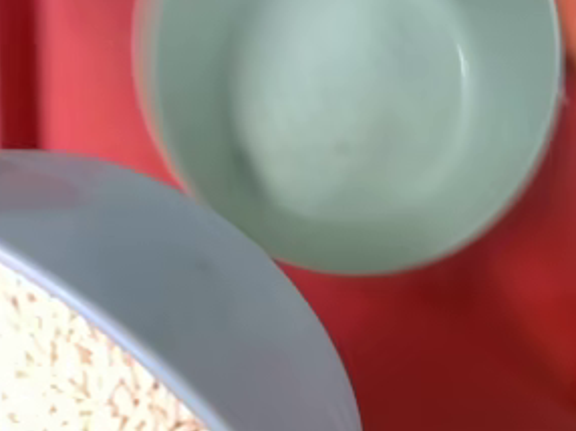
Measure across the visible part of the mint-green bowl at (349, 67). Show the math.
Actual size ≈ 12.1 cm
Edge pixels: (146, 110), (554, 110)
Size in pixels = 554 − 146 = 408 px
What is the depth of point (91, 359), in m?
0.12
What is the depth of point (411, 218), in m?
0.24
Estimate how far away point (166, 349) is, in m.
0.07
